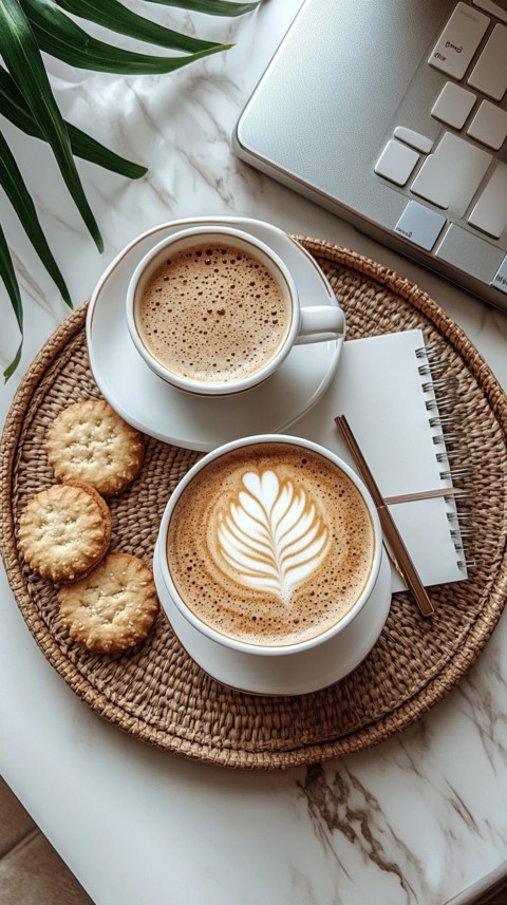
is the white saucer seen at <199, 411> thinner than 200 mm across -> yes
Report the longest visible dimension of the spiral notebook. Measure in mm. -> 151 mm
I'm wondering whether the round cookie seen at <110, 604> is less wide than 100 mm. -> yes
